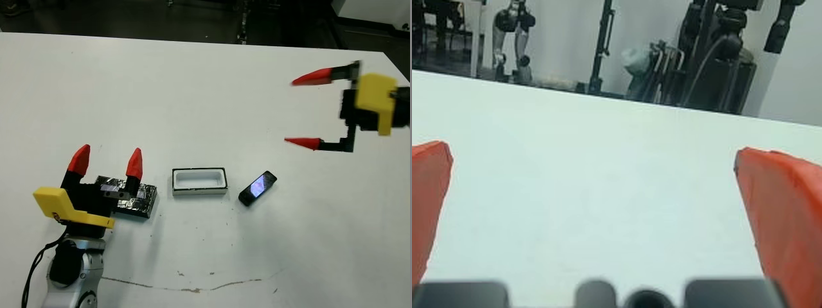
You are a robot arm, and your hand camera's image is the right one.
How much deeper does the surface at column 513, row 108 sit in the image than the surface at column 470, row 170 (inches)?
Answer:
9.3 in more distance.
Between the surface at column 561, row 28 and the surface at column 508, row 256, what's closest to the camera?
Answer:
The surface at column 508, row 256, by the look of it.
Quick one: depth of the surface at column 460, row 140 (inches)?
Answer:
Roughly 16.9 in from the viewpoint.
